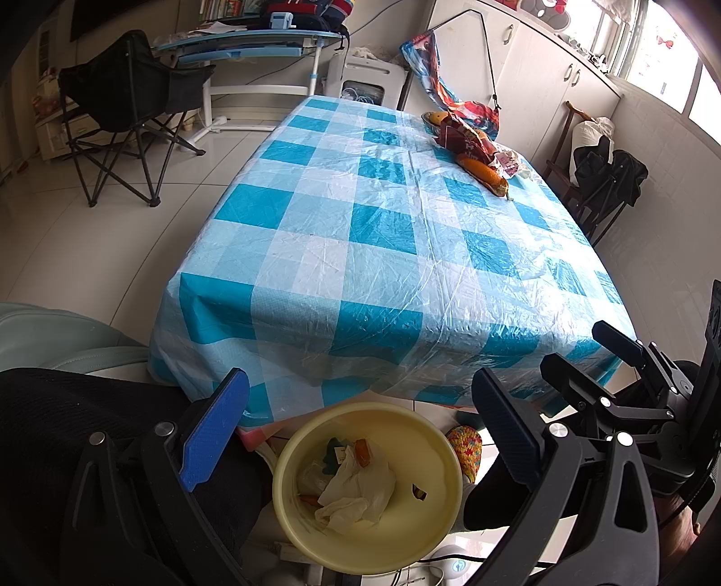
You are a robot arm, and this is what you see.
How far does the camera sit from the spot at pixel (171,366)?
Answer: 21.0 centimetres.
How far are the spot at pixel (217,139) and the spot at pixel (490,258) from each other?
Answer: 146.7 centimetres.
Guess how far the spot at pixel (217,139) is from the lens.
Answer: 114.7 centimetres.
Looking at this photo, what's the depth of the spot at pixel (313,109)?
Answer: 39.6 centimetres.
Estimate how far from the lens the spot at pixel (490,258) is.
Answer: 23.7 centimetres.
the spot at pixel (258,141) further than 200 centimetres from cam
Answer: No.
